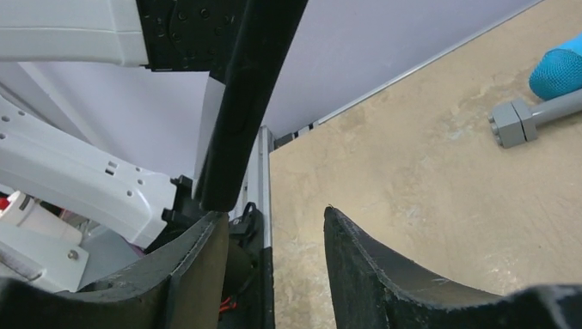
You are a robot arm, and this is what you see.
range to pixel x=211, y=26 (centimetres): 22.7
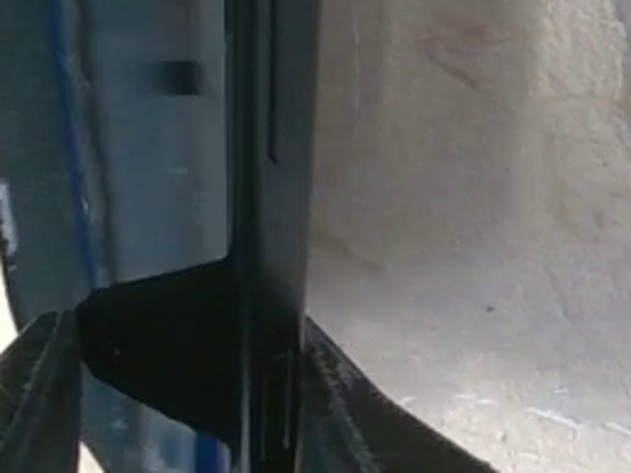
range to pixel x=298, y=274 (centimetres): 11.8
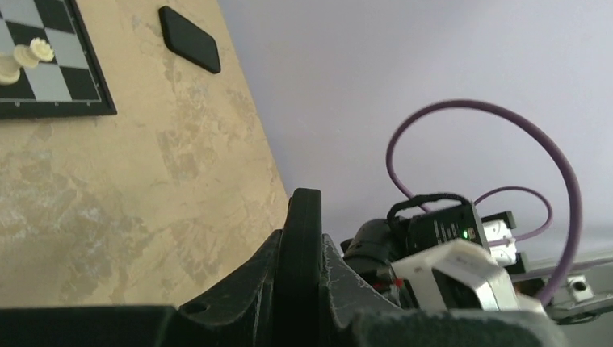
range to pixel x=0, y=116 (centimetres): 28.6
